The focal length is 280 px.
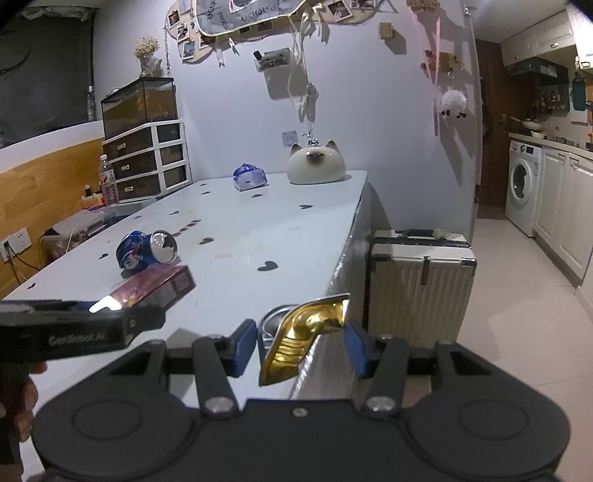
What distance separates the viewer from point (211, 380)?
0.067 meters

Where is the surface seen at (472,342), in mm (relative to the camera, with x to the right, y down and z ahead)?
(789, 395, 1064)

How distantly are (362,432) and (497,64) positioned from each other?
11.298 feet

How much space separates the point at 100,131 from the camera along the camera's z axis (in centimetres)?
106.0

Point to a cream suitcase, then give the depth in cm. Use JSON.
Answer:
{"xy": [422, 289], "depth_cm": 79.5}

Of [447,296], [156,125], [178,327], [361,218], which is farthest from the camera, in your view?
[156,125]

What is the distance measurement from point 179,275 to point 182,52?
3.761 feet

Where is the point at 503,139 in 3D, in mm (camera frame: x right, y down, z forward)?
(2159, -1263, 2172)

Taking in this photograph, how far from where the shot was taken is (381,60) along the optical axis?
0.707 m

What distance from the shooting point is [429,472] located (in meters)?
0.034

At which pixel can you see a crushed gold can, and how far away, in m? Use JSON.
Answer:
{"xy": [307, 328], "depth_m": 0.132}

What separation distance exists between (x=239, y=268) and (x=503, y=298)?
1569 millimetres

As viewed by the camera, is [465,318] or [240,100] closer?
[240,100]

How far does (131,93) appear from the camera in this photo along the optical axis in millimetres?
775

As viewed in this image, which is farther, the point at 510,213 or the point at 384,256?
the point at 510,213

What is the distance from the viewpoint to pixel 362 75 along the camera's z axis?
752mm

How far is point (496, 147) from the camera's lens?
2.238 meters

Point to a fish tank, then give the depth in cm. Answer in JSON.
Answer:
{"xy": [143, 104], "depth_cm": 78.5}

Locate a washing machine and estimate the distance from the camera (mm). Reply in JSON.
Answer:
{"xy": [522, 185], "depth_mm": 1888}

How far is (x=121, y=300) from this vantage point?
0.183 m

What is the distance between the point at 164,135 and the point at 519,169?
9.134 feet
